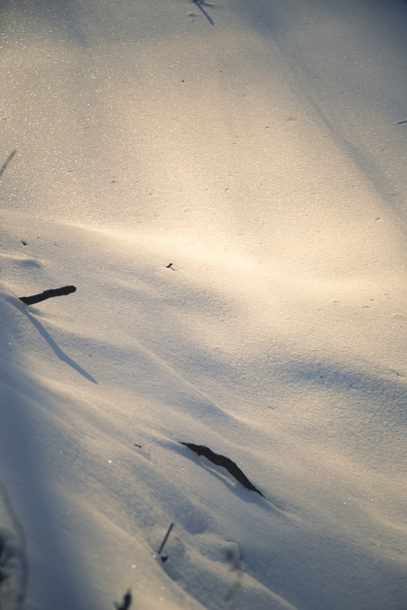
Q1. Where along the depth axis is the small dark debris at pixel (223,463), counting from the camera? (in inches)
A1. approximately 42.1 inches

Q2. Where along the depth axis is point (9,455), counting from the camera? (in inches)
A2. approximately 34.6 inches

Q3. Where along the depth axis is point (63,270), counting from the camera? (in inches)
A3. approximately 56.1 inches

